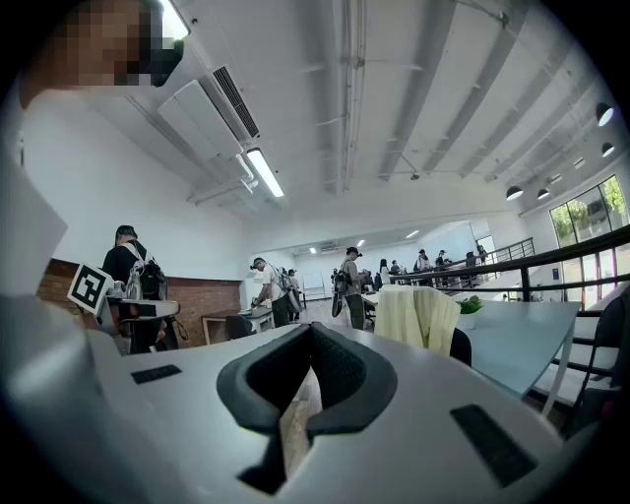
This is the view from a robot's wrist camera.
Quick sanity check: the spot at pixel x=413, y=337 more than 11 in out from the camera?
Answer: Yes
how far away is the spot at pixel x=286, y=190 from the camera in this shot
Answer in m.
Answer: 3.526 m
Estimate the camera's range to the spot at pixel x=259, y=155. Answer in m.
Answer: 1.735 m
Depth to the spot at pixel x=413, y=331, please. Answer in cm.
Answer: 41.0 cm
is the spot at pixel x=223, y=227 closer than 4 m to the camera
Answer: Yes
